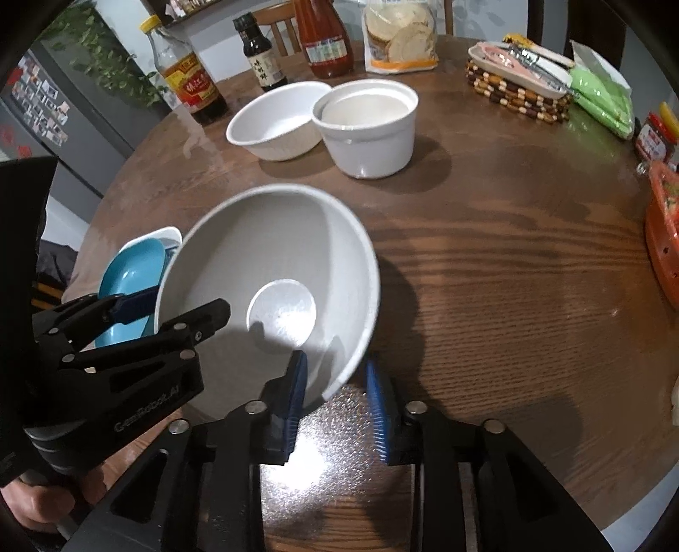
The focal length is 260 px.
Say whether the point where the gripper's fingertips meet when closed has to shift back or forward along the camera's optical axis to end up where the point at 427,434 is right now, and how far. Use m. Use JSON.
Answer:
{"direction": "back", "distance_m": 0.064}

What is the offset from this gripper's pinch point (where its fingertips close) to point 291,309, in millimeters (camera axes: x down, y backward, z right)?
(-24, -45, -32)

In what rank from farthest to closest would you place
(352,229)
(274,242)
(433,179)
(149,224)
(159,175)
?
(159,175) > (149,224) > (433,179) > (274,242) > (352,229)

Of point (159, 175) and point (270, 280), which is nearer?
point (270, 280)

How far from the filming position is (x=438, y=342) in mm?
155

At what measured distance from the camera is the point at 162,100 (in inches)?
35.80

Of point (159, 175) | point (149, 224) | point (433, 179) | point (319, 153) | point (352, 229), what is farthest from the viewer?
point (159, 175)

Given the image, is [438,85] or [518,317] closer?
[518,317]

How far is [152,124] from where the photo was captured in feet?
3.04

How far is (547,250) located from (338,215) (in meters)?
0.16

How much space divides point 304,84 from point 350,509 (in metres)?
0.39

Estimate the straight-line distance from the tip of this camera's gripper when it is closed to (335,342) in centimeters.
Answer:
1.9

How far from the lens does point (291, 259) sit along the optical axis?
177 millimetres

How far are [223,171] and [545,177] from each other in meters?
0.35

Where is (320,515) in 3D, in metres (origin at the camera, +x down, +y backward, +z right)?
(0.150, -0.127, -0.011)

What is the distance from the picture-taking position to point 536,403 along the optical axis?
122 millimetres

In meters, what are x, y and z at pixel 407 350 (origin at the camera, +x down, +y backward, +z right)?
(0.037, -0.158, 0.044)

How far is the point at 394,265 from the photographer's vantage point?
0.589 ft

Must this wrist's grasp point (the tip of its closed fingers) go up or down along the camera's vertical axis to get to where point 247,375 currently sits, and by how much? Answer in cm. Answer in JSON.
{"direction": "down", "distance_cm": 1.9}

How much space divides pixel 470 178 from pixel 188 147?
0.41 metres

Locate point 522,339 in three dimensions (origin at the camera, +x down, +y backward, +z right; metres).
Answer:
(0.032, -0.140, 0.123)

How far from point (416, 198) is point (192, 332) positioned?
18.6 cm

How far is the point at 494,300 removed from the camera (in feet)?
0.51

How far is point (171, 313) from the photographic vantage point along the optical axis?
15.0cm

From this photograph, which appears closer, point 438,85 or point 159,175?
point 438,85

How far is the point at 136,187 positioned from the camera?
34.9 centimetres

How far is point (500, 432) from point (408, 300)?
4.47 inches
